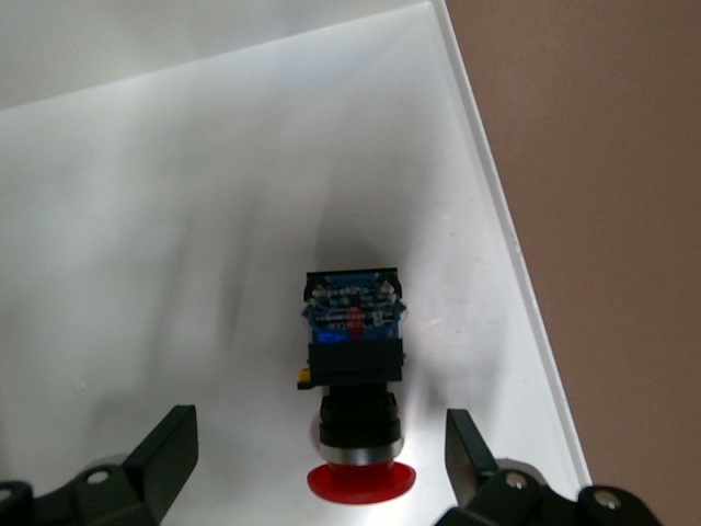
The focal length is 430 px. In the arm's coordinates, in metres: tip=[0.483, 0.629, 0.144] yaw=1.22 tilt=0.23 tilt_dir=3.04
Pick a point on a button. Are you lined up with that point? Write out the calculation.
Button: at (353, 362)
Where the gripper would land: (325, 419)
Offset right in the picture ≈ 0.012 m
Offset up in the picture ≈ 0.023 m
Picture right, in the arm's axes = (cos(yaw), sin(yaw)) = (cos(1.22), sin(1.22)) = (0.344, 0.939)
Picture up, in the arm's axes = (-sin(yaw), cos(yaw)) = (-0.939, 0.344)
Move = offset right × picture right + offset up × picture up = 0.012 × (0.344, 0.939) + 0.023 × (-0.939, 0.344) = (-0.017, 0.019) m
Goal = tip + move = (0.483, 0.629) + (-0.017, 0.019) = (0.466, 0.648) m
Length of the move = √((-0.017)² + 0.019²) = 0.025 m
Lined up (within 0.02 m)? 0.025 ≥ 0.02, so no
